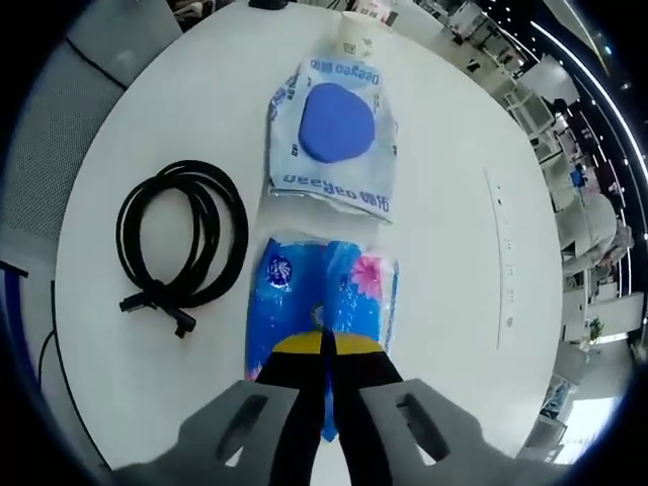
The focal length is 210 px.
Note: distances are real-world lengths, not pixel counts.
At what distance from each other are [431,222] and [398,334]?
0.394 ft

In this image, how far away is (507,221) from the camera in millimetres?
273

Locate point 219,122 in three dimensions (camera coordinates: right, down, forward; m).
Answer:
(-0.105, -0.113, 0.163)

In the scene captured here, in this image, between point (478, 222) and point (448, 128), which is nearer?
point (478, 222)

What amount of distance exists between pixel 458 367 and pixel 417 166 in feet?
0.793

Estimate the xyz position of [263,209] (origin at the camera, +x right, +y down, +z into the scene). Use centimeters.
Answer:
(-5.0, -2.4, 16.0)

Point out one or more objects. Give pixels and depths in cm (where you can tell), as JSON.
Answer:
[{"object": "blue tissue pack", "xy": [322, 299]}, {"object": "wipes pouch", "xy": [333, 137], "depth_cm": 18.1}]

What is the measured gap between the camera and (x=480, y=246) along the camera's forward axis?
0.230 metres

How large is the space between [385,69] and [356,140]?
21.9cm

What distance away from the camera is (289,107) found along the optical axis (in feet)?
0.593

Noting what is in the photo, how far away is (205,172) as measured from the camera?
14.3 centimetres

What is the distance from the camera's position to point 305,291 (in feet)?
0.426

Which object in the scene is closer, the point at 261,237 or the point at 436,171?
the point at 261,237

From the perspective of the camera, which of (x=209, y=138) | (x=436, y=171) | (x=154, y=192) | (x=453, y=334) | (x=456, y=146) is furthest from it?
(x=456, y=146)

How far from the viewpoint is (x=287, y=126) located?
172mm

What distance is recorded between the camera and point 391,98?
9.59 inches

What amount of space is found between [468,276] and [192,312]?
277mm

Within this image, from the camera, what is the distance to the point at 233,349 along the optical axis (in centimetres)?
12.9
